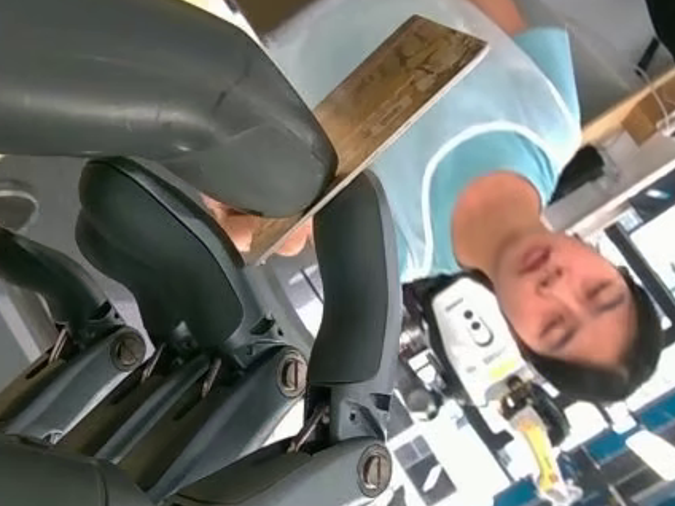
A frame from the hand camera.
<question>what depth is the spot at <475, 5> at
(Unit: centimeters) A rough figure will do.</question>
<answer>approx. 95 cm</answer>
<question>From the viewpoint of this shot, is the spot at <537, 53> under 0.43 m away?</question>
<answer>no</answer>
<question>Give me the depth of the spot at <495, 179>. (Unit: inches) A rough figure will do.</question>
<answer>approx. 36 in</answer>
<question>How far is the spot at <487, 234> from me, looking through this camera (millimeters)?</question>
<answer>approx. 881 mm</answer>
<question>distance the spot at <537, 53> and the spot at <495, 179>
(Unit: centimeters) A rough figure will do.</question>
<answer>approx. 19 cm</answer>
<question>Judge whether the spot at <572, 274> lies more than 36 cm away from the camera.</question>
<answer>yes</answer>
